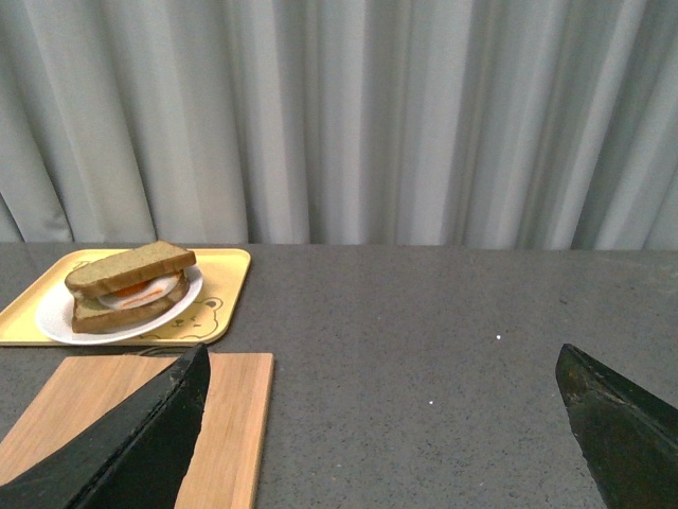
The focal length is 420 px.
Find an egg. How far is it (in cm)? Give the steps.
Location: (142, 294)
Edge pixels: (105, 306), (177, 282)
Apparent size = √((177 - 105)² + (306 - 282)²) = 76 px
Real size ≈ 8.7 cm
Depth = focal length · real size / apparent size = 420 · 8.7 / 76 = 48.1 cm
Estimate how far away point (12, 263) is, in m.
0.707
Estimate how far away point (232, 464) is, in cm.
36.3
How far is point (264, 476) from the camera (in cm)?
37.2
